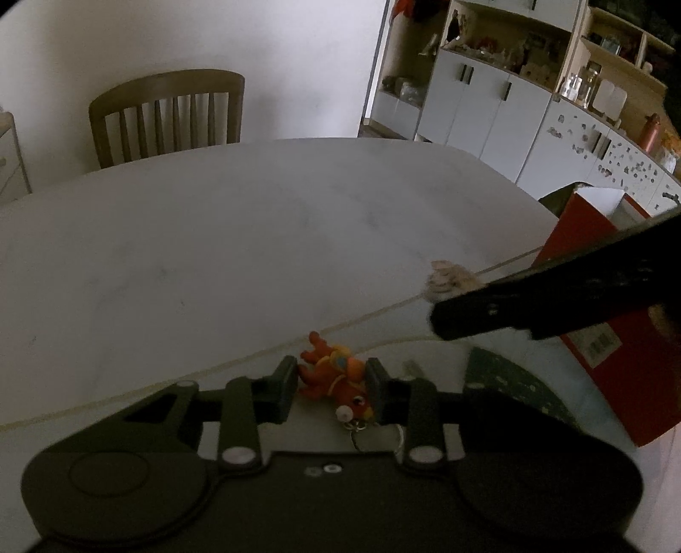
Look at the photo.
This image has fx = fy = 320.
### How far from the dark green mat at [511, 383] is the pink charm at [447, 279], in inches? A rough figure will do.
4 inches

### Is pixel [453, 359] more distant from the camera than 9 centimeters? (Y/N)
Y

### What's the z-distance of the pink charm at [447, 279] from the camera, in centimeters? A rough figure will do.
15 centimeters

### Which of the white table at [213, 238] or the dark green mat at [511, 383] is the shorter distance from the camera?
the dark green mat

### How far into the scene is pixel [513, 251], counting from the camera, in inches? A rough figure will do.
12 inches

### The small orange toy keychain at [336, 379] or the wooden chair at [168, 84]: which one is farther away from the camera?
the wooden chair

